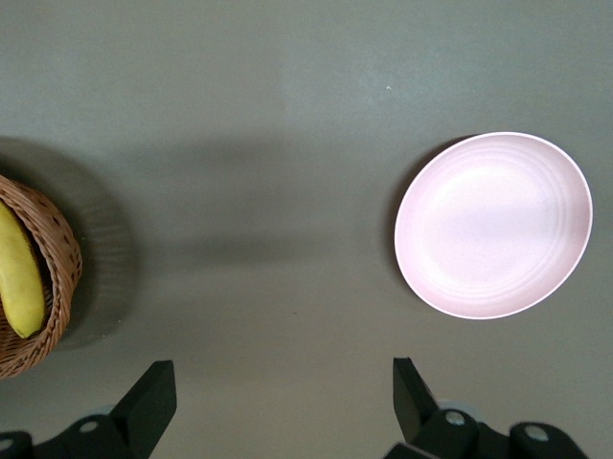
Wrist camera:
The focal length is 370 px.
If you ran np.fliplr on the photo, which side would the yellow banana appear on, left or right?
Right.
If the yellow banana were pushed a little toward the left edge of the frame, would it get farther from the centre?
Yes.
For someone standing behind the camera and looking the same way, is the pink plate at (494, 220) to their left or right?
Right.
